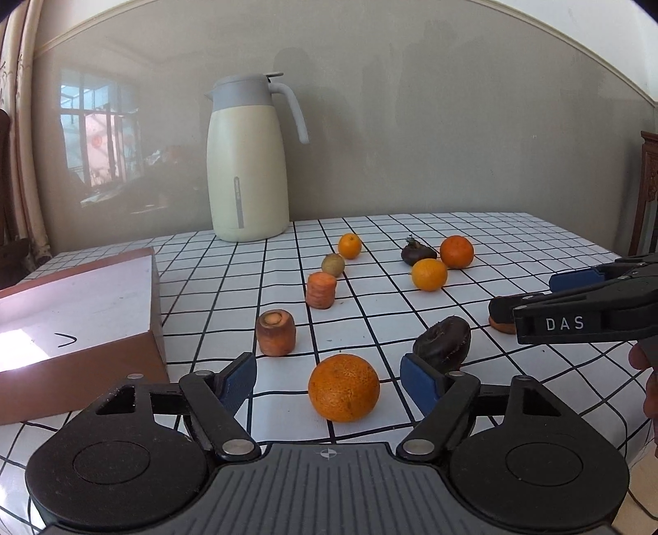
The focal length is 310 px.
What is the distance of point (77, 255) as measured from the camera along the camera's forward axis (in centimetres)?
48.2

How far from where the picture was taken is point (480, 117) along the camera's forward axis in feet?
1.853

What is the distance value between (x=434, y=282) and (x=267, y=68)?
50.8 cm

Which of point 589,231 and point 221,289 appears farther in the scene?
point 589,231

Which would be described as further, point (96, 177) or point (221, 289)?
point (96, 177)

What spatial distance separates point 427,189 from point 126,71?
714 mm

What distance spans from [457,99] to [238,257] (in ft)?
1.851

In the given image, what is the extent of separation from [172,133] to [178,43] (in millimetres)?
203

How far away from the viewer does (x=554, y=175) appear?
0.641 metres

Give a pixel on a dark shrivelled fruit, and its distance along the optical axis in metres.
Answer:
(443, 347), 0.177 metres

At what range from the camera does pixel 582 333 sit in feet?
0.364

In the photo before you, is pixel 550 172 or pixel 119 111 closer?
pixel 119 111

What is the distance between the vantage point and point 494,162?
0.613 metres

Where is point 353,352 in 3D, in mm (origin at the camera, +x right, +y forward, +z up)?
(18, 226, -50)

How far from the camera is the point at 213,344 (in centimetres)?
23.8

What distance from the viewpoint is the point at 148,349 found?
0.172 m

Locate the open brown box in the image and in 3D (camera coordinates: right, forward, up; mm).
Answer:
[78, 313], at (-292, 269, -33)

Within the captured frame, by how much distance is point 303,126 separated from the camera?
439mm

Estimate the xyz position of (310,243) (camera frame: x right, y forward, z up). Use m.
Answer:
(-0.029, 0.459, 0.061)

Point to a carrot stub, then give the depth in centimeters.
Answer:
(276, 332), 21.3 centimeters
